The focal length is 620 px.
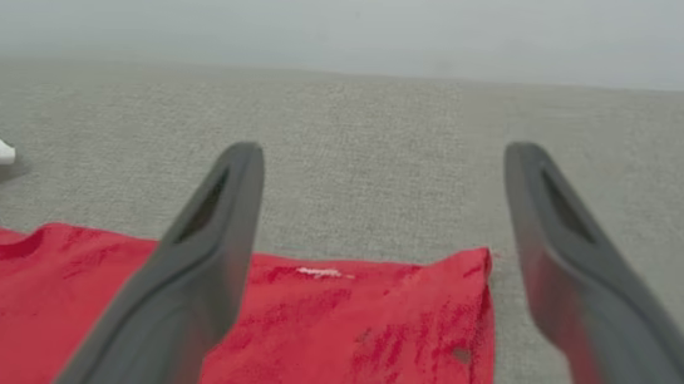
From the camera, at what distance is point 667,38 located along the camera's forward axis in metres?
0.556

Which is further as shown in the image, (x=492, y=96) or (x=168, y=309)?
(x=492, y=96)

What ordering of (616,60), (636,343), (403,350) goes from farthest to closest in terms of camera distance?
(616,60) > (403,350) > (636,343)

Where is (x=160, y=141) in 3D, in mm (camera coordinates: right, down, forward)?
(-115, -33, 392)

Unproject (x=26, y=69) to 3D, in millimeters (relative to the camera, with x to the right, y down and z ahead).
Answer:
(-257, -100, 505)

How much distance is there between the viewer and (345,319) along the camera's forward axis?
26.5 cm

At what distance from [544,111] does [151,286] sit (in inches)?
14.04

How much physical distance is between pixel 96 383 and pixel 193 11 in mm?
638

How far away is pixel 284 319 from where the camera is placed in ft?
0.879

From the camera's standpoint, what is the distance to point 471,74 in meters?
0.629

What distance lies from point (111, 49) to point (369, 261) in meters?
0.543

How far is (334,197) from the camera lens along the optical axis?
13.03 inches

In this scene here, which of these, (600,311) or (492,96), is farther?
(492,96)

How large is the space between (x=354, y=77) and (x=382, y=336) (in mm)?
254

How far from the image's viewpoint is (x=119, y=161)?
1.235 ft

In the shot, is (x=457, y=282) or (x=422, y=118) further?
(x=422, y=118)

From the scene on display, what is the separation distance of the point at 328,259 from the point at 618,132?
20.2 centimetres

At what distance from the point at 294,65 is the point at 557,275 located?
0.615m

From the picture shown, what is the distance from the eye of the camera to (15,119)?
43.0cm

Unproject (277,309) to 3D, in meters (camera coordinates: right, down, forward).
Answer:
(-0.027, 0.050, 0.272)

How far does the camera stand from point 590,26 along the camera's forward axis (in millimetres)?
566

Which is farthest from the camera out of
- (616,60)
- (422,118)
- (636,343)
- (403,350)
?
(616,60)

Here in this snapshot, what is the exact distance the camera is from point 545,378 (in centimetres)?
24.3
